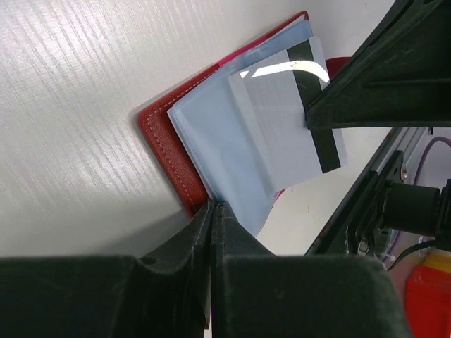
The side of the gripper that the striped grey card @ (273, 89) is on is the right.
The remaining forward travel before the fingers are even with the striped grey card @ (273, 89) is 5.8 cm.
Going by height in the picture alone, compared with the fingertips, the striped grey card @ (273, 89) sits higher.
